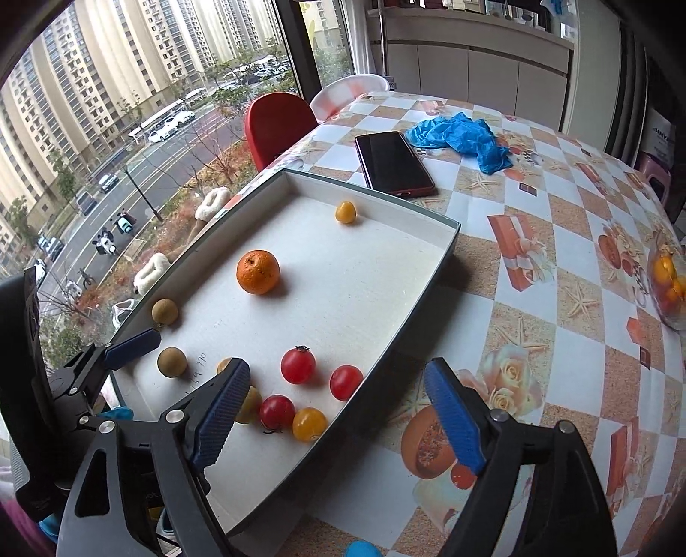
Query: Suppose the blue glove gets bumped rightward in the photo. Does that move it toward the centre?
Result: no
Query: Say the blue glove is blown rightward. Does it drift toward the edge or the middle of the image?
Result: the edge
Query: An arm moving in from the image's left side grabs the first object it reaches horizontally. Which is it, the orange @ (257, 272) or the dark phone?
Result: the orange
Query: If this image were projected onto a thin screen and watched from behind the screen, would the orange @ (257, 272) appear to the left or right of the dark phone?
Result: right
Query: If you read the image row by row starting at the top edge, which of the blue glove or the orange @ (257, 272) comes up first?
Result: the blue glove
